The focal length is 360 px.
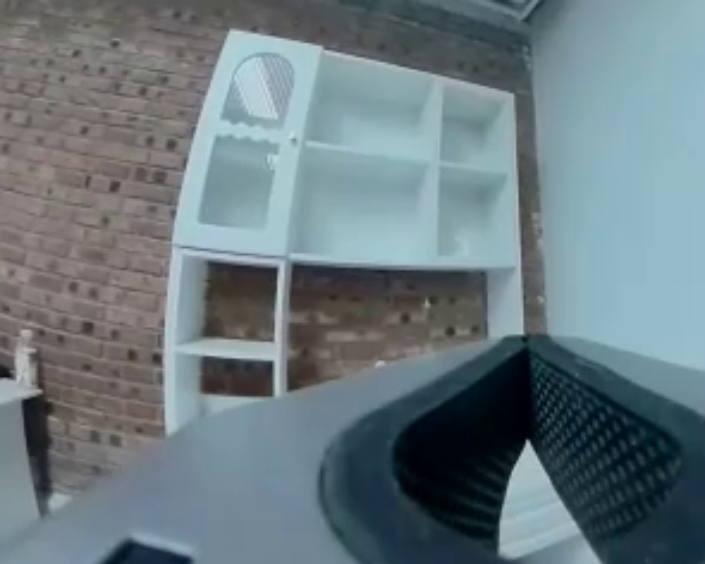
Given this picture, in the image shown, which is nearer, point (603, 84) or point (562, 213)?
point (603, 84)

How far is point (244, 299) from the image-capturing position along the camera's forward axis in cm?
127.8

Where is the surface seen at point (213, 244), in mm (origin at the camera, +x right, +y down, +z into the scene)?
(-349, -80, 974)

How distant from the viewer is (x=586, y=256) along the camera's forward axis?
44.42 inches

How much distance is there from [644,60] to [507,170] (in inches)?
24.38

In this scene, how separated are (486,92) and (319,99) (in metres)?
0.608

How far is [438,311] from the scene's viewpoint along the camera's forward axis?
53.06 inches

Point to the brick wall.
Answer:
[13, 158]

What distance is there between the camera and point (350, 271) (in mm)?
1320

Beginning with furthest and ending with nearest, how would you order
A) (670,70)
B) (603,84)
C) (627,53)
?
(603,84)
(627,53)
(670,70)

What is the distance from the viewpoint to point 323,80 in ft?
3.805

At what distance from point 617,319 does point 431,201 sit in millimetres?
733

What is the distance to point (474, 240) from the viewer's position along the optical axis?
108.0 centimetres

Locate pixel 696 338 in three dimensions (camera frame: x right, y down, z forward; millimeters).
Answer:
(862, 228, 695)

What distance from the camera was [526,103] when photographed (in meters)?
1.410

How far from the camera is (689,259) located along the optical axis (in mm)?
691

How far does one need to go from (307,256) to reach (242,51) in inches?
24.62

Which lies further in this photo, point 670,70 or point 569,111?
point 569,111
